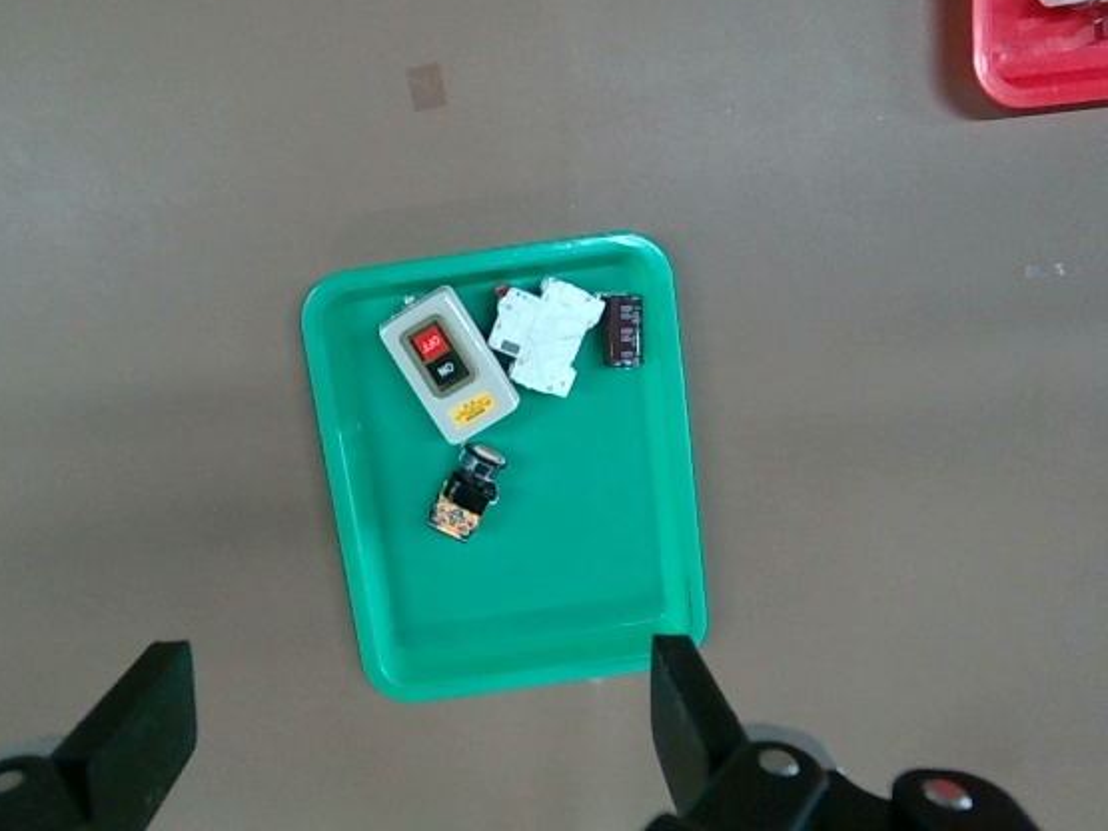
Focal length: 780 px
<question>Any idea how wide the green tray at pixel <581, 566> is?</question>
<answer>Around 26.8 cm</answer>
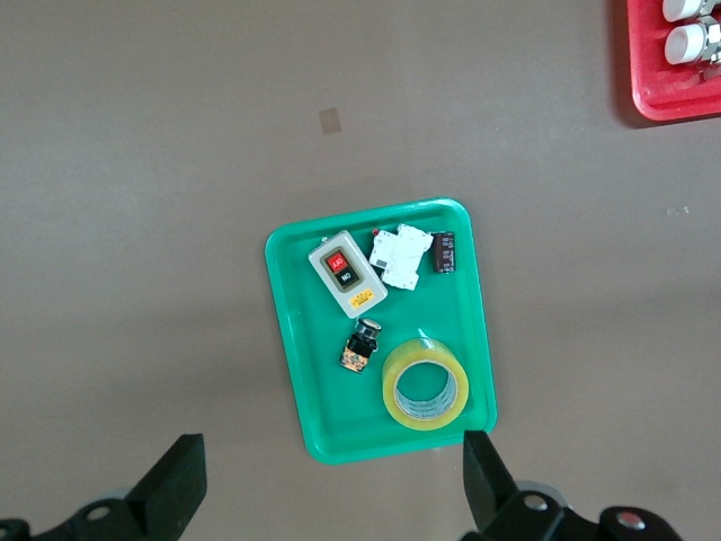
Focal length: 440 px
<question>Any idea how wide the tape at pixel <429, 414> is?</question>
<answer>Around 11.0 cm</answer>
